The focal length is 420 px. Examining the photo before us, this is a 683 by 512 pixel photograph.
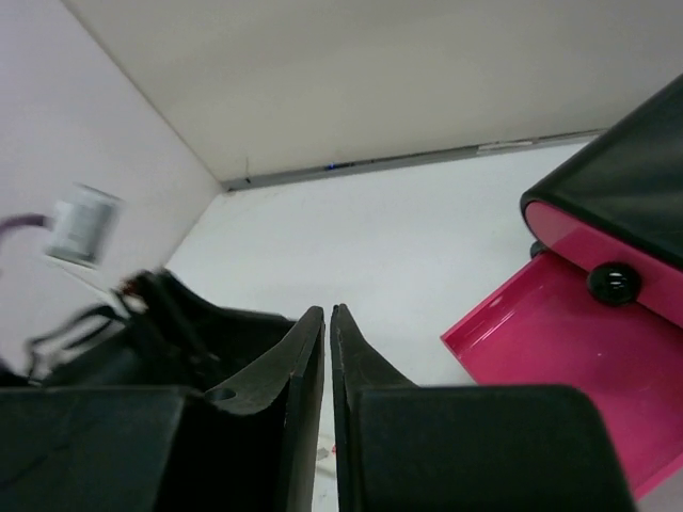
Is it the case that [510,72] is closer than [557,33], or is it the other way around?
[557,33]

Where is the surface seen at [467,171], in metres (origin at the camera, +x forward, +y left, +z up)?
(0.648, -0.191, 0.135)

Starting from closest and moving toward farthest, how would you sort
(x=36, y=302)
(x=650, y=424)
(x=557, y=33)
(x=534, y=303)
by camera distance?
(x=650, y=424)
(x=534, y=303)
(x=557, y=33)
(x=36, y=302)

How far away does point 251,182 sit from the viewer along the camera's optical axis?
0.955 meters

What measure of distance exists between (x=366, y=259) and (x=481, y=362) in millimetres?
277

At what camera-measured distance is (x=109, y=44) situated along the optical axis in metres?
0.778

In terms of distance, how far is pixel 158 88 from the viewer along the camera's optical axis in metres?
0.824

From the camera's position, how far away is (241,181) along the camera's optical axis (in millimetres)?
971

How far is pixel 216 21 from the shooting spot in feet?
2.216

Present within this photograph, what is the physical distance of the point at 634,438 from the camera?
28.2cm

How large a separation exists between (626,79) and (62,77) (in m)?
0.882

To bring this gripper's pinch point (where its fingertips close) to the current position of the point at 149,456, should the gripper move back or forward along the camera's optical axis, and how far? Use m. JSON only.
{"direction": "back", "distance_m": 0.119}

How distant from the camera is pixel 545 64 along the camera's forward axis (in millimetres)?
566

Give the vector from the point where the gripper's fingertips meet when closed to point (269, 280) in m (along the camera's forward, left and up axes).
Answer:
(0.533, 0.114, -0.014)

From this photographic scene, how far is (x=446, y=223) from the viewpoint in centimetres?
59.0

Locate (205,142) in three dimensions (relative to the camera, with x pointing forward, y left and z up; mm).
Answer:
(907, 298, 252)

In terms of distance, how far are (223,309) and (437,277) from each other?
1.111 feet

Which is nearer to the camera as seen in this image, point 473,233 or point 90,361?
point 90,361

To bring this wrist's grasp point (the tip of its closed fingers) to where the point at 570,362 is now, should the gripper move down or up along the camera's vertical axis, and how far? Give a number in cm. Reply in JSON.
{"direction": "down", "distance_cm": 6.2}

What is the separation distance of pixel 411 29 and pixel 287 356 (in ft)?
2.006

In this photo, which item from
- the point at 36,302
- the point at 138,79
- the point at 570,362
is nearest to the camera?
the point at 570,362

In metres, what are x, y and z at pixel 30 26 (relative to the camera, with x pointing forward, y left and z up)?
(0.688, 0.515, 0.384)

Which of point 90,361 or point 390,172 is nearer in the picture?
point 90,361

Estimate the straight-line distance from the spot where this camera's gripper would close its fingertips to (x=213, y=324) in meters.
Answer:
0.123

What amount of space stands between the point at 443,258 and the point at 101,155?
0.653 meters

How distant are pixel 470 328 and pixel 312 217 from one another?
0.434 metres

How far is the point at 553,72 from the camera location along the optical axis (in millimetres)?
570
